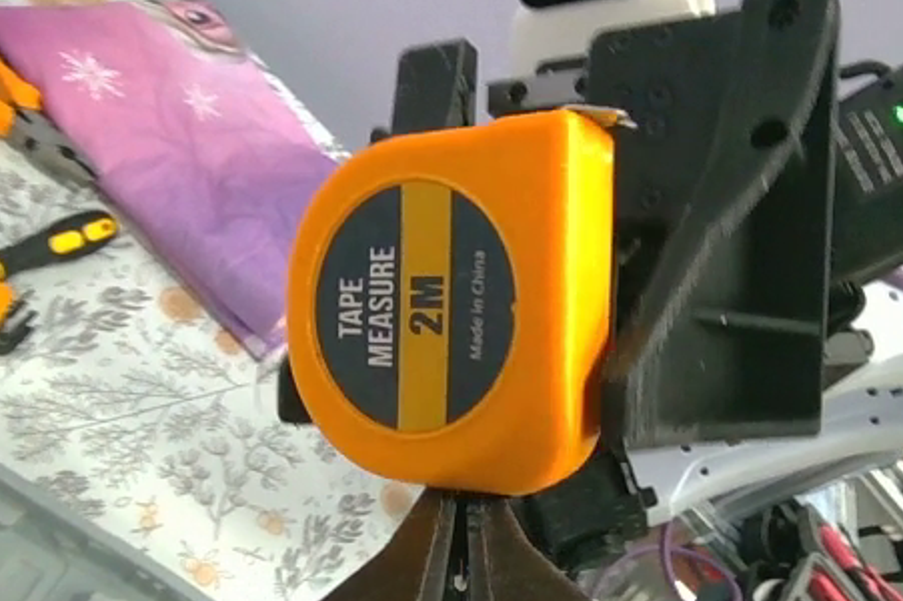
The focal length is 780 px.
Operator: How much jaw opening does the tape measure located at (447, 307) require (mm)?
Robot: Best guess: 56 millimeters.
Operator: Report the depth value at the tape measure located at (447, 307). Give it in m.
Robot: It's 0.125 meters away.
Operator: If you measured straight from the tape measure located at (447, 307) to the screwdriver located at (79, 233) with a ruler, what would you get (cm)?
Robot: Looks like 42.0 centimeters.
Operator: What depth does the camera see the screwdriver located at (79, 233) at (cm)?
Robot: 46.4 centimeters.
